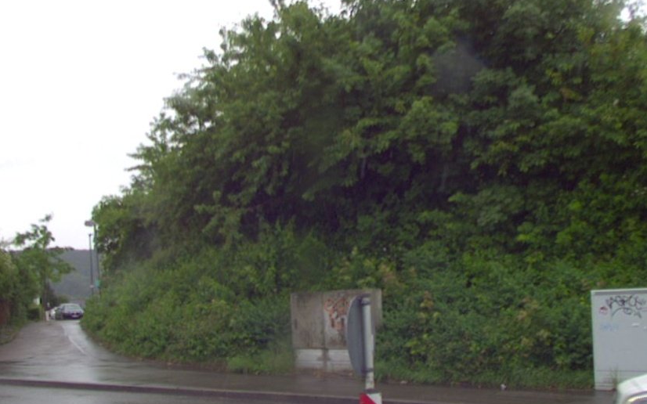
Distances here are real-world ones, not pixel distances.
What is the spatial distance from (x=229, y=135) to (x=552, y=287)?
7.52 m

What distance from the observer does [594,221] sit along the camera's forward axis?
1589 cm

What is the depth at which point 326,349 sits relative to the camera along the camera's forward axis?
15229mm

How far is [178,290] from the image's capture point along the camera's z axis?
20.2 meters

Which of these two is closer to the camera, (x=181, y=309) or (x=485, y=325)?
(x=485, y=325)

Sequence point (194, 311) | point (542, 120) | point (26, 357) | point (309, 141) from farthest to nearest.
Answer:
point (194, 311)
point (309, 141)
point (542, 120)
point (26, 357)

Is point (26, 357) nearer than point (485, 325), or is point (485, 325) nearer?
point (26, 357)

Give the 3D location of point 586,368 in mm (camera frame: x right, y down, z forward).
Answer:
(4216, 2620, 12814)

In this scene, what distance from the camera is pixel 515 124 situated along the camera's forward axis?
1552 cm

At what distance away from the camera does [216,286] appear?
55.9ft

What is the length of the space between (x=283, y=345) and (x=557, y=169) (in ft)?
21.3

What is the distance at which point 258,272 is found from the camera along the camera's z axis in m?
17.7

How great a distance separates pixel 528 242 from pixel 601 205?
4.88ft

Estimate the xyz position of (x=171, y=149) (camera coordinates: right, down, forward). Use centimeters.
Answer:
(-451, -149, 2303)

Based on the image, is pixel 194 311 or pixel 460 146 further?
pixel 194 311

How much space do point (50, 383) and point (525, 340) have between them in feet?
28.6

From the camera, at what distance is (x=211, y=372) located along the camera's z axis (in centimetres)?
1629

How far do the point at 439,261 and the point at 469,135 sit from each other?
8.82ft

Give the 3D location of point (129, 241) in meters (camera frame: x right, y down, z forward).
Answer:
(-7.81, 1.51, 30.94)

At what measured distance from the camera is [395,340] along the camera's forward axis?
14187 mm

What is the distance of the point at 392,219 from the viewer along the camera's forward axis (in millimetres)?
17720

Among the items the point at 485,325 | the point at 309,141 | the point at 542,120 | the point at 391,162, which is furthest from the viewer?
the point at 391,162

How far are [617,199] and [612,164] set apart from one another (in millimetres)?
748
